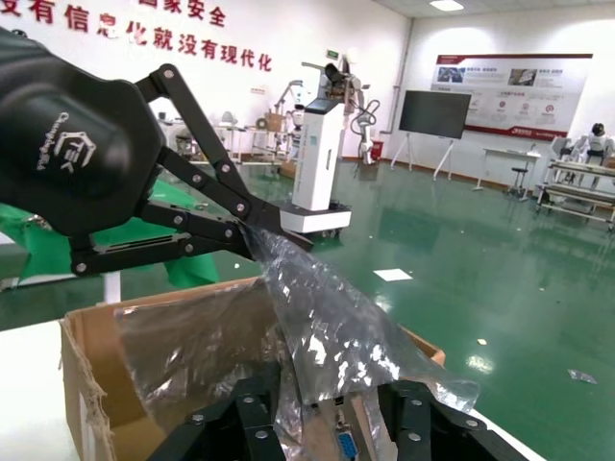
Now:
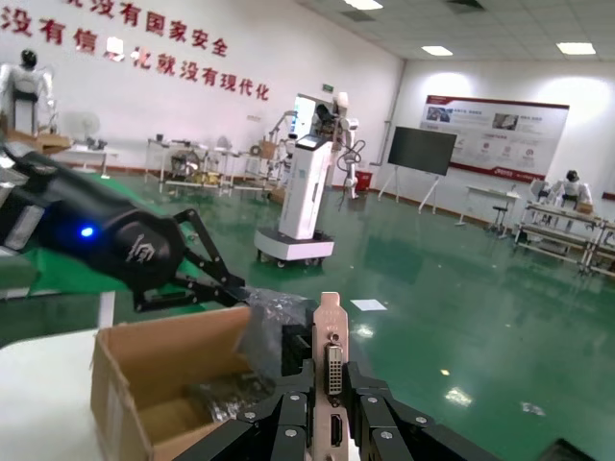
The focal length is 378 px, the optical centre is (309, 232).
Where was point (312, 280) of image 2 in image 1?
[331, 252]
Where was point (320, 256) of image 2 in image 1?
[337, 227]
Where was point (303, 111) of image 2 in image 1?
[308, 80]
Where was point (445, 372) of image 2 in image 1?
[482, 341]
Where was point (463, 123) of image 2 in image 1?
[477, 82]
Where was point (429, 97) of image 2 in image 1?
[439, 57]
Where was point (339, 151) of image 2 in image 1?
[352, 113]
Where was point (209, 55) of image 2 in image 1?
[207, 25]
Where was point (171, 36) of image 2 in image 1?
[166, 7]
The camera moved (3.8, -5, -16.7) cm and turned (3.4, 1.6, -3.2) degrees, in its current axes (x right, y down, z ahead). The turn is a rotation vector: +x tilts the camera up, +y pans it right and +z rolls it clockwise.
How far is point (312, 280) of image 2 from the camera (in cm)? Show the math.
Match in image 1: (331, 252)
Lens distortion: small
Corrected for the turn = (331, 252) rotated by (-3.4, -1.6, 3.2) degrees = (319, 275)
Parallax in x = 319 - 312 = 7 px, too small to triangulate
Depth ≈ 328.2 cm
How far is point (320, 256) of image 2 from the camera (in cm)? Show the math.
Match in image 1: (337, 227)
Lens distortion: small
Corrected for the turn = (337, 227) rotated by (-3.4, -1.6, 3.2) degrees = (326, 251)
Parallax in x = 326 - 320 = 6 px, too small to triangulate
Depth ≈ 359.6 cm
